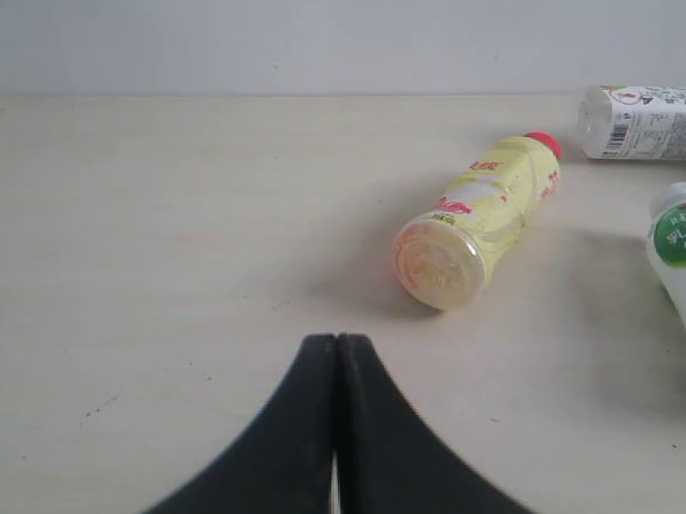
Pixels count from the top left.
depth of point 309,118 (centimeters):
60.8
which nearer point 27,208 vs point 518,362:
point 518,362
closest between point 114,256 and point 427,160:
point 114,256
